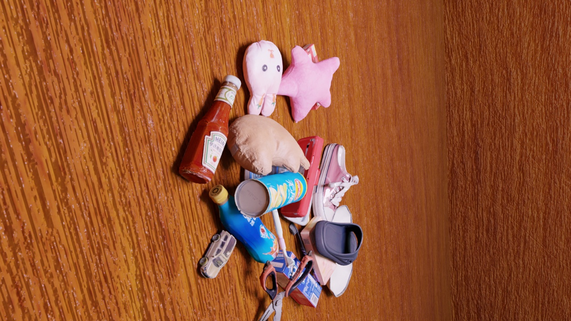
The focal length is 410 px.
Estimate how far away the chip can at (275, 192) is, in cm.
80.9
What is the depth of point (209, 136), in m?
0.690
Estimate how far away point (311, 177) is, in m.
0.930
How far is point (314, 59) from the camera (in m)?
1.040
